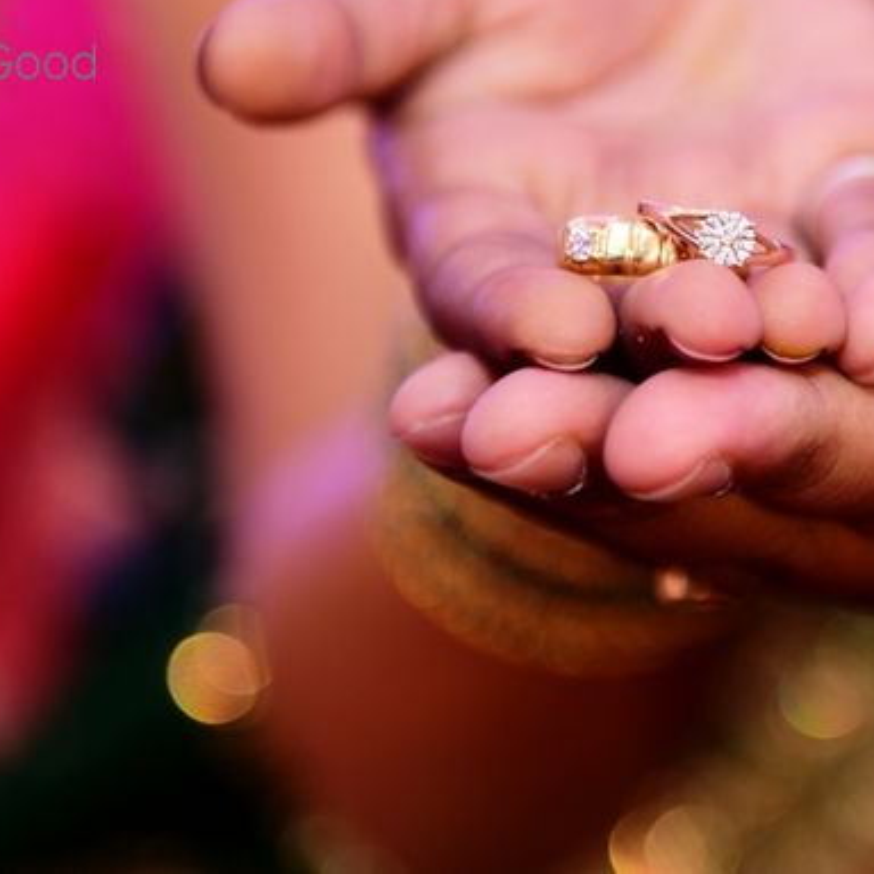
Between the gold bangle at (533,583) and the point at (256,192), which is further from where the shot was taken? Tell me briefly.
Answer:
It would be the point at (256,192).
From where this photo was taken, how far away is the point at (727,142)? Tell me briefly.
Answer:
Around 461 millimetres.
Guess how far the point at (697,308) is from the lens. Tell me briefly.
Answer:
About 376 millimetres from the camera.
what depth is the point at (829,649) at
Tell me briefly.
Answer:
Approximately 690 millimetres.
